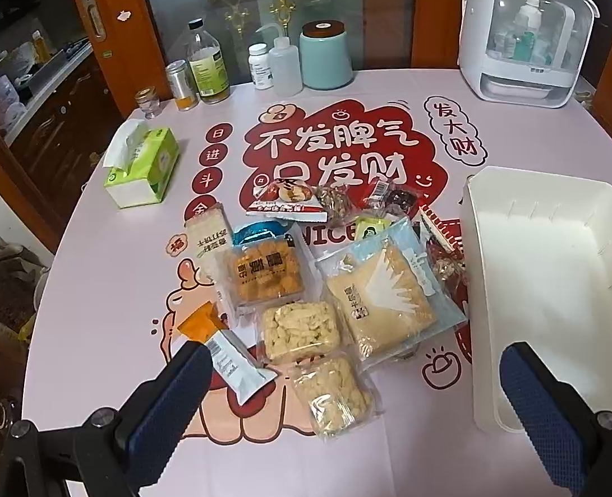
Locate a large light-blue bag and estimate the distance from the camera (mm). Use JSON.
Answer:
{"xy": [383, 293], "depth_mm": 368}

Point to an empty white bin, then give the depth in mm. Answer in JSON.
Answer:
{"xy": [556, 282], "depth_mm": 368}

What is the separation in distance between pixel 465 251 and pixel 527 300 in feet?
0.341

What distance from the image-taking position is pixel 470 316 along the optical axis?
13.74 inches

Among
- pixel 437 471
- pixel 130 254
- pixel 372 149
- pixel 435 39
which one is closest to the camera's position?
pixel 437 471

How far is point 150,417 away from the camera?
75mm

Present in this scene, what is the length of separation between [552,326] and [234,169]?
534 millimetres

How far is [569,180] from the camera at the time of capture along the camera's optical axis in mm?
358

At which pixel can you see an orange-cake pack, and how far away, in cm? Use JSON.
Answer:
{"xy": [265, 273], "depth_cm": 38.8}

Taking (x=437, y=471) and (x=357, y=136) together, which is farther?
(x=357, y=136)

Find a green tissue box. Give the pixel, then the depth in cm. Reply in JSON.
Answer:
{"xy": [141, 167], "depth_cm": 50.9}

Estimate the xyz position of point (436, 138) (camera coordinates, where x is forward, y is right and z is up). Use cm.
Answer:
(55.5, 22.6, 19.6)

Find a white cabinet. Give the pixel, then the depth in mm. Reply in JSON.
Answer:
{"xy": [525, 35], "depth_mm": 487}

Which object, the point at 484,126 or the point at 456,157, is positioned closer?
the point at 456,157

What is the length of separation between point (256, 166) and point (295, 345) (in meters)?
0.326

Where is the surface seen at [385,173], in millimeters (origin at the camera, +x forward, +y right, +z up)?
(518, 122, 117)

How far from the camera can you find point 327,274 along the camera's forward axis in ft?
1.319

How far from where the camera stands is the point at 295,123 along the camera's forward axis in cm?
62.5

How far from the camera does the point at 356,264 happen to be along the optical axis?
39.4cm

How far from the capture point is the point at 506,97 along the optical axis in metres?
0.593

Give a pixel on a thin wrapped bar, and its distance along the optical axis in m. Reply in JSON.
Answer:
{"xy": [225, 349], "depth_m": 0.369}

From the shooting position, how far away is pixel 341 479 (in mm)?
289

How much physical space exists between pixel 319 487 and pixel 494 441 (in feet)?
0.617
